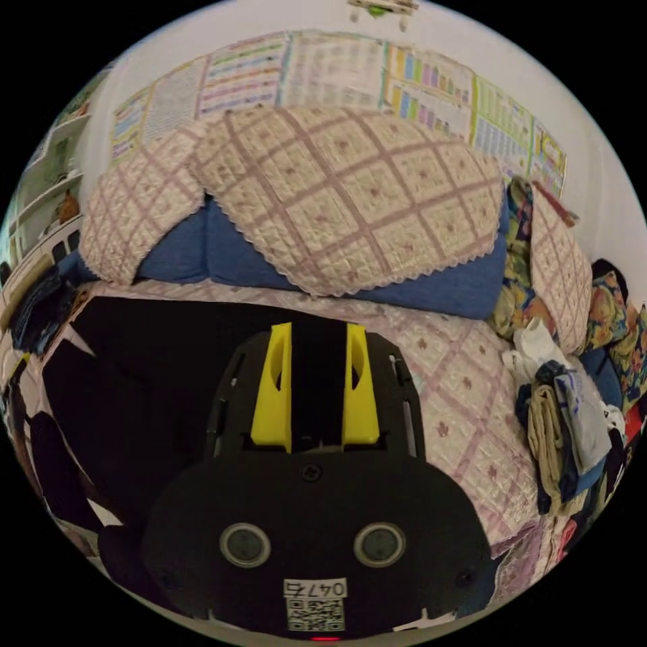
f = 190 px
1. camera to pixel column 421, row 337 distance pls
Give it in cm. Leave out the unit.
61
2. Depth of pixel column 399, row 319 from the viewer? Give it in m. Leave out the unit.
0.66
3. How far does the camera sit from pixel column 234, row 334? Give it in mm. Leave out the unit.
517
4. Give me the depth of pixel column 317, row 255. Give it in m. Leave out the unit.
0.56
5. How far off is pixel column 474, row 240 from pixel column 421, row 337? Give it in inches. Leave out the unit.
16
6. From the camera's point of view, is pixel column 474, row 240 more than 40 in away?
Nope.
